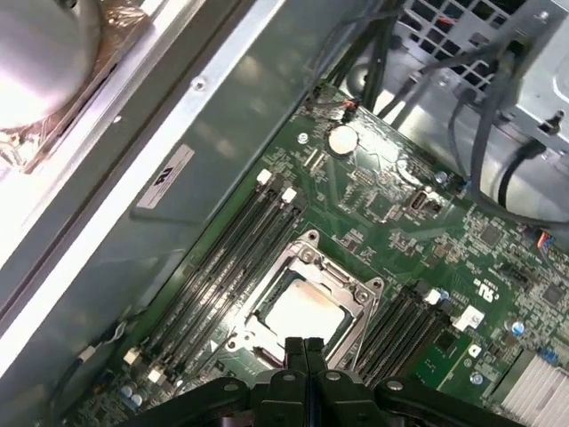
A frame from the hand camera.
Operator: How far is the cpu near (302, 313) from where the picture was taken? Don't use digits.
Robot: Two hundred thirty-seven millimetres.
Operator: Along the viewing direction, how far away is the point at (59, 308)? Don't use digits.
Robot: One hundred four millimetres.
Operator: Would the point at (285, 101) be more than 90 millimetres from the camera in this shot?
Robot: Yes.
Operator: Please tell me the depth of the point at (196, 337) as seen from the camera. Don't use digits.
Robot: Two hundred forty-five millimetres.
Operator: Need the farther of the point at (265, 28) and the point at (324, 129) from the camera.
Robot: The point at (324, 129).
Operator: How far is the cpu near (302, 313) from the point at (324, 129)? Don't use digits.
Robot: One hundred twenty-nine millimetres.
